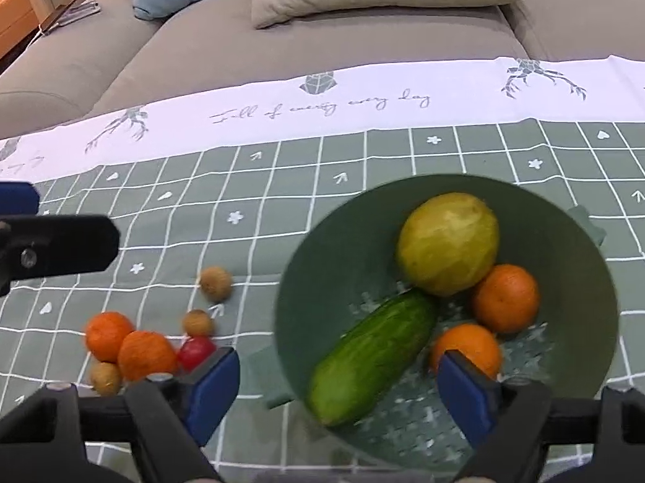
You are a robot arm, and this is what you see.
Scanning the photo from top to bottom, do you reach the cucumber after the yellow-green citrus?
Answer:
yes
Moving your eyes upward from the bottom of the picture, which do you hit first: the yellow-green citrus or the cucumber?
Answer:
the cucumber
